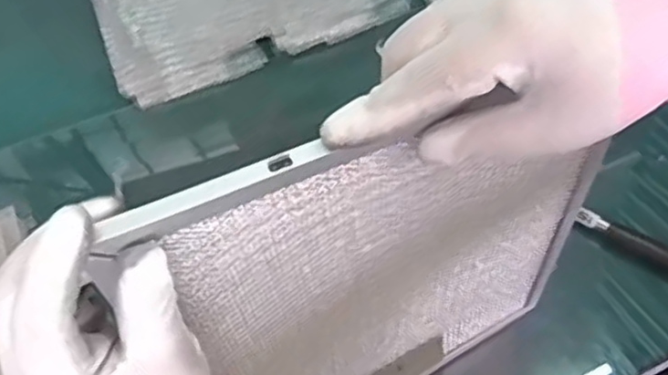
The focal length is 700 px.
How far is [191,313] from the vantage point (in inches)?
13.87

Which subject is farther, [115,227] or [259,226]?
[259,226]

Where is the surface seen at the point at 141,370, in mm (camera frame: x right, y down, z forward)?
(-78, 75, 294)

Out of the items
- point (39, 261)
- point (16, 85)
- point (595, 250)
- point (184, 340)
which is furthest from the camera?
point (16, 85)

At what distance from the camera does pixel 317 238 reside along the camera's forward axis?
0.346 m

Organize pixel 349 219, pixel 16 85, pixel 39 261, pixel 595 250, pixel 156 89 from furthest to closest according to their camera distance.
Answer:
pixel 16 85 → pixel 156 89 → pixel 595 250 → pixel 349 219 → pixel 39 261

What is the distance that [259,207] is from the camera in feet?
1.016

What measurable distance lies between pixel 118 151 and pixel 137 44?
0.531 m

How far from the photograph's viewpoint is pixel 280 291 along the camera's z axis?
37.1 centimetres

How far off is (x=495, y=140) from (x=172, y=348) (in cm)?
16.3

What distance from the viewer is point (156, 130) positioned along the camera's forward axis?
1.297 meters

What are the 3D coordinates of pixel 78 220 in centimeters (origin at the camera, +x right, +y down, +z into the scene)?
(-9.4, 1.2, 26.8)

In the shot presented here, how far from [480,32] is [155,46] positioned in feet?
1.821

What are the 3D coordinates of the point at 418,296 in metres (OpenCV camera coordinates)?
(0.059, 0.076, 0.486)

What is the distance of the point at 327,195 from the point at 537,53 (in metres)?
0.114

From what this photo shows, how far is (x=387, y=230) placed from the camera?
1.222 ft

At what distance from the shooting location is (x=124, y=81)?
767mm

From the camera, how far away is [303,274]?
14.40 inches

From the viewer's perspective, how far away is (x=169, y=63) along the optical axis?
752 mm

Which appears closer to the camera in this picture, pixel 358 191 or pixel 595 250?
pixel 358 191

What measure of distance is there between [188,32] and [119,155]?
1.769ft

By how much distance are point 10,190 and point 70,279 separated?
37.02 inches

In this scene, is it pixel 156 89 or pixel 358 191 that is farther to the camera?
pixel 156 89
